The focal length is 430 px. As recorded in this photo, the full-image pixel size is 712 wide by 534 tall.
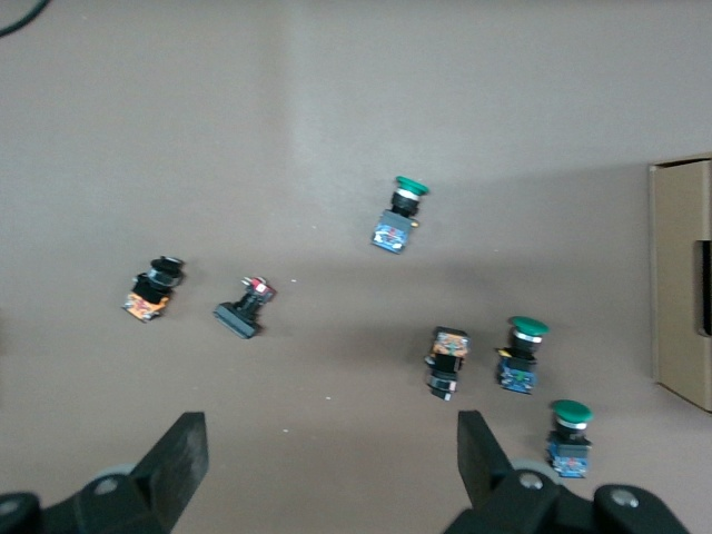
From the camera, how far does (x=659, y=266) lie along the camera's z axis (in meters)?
0.454

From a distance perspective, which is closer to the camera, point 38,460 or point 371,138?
point 371,138

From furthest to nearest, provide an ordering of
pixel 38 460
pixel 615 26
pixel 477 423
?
1. pixel 38 460
2. pixel 615 26
3. pixel 477 423

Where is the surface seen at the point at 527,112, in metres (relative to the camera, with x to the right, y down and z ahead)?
(0.180, -0.166, 0.457)

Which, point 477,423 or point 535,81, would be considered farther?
point 535,81

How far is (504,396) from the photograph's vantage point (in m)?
0.494

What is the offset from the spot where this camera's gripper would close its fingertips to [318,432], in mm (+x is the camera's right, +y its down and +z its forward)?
(-38, 136, 352)

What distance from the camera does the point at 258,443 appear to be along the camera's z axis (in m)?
0.523

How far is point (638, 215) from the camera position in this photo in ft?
1.511

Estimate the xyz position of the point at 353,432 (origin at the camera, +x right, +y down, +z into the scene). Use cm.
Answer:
(-0.7, 19.5, 51.2)

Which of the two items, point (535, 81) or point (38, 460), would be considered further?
point (38, 460)

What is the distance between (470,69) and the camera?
0.456 meters

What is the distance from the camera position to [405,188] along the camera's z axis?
0.452 m

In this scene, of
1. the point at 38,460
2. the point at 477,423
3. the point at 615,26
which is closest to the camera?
the point at 477,423

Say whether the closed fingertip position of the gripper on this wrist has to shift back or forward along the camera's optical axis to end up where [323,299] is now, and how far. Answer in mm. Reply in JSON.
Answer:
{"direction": "forward", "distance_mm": 332}

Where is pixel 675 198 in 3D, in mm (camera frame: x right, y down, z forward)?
(311, -69, 419)

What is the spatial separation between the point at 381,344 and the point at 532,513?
15.97 inches

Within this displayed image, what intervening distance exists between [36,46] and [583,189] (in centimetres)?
63.3

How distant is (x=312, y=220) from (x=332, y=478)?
1.025ft

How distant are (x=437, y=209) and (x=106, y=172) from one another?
385 millimetres

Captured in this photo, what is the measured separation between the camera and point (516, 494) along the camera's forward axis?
10.0cm

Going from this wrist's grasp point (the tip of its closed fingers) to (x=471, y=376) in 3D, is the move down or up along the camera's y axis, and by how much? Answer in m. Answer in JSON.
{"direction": "down", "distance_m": 0.064}

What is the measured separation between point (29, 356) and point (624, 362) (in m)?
0.711

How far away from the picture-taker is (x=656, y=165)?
0.447 metres

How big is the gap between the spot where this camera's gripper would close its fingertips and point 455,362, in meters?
0.329

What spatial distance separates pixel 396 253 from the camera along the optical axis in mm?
463

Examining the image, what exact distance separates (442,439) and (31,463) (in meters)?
0.522
